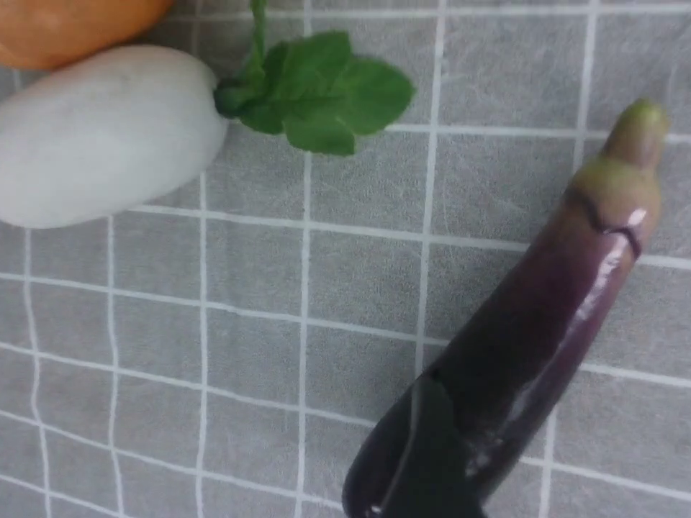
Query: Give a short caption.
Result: Eggplant and a white leafy-topped vegetable on a grey checked surface.
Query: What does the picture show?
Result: A purple eggplant, a white radish-like vegetable with green leaves, and part of an orange item lie on a grey cloth with white grid lines.
Query: In this image, is the purple eggplant at pixel column 560, row 302 over 10 cm away from the camera? Return JSON.
Result: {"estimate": true}
Query: depth from camera for the surface at column 385, row 40
In centimeters, please. Return JSON.
Result: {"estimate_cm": 25.3}
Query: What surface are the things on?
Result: They are on a grey cloth-like surface with a white grid pattern.
Query: Checking: how far is the surface at column 617, row 29 from my camera right now (centimeters)? Return JSON.
Result: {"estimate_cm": 22.2}
Query: In the actual world, the surface at column 540, row 278 is how far from the purple eggplant at pixel column 560, row 302 (centimeters)? Return JSON.
Result: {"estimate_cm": 0.9}
